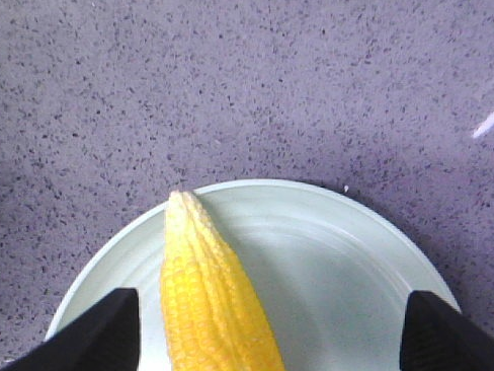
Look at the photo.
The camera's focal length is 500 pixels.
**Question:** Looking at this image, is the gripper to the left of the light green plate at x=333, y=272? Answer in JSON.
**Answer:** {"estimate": true}

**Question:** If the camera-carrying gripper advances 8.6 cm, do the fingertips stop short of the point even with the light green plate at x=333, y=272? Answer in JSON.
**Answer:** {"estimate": true}

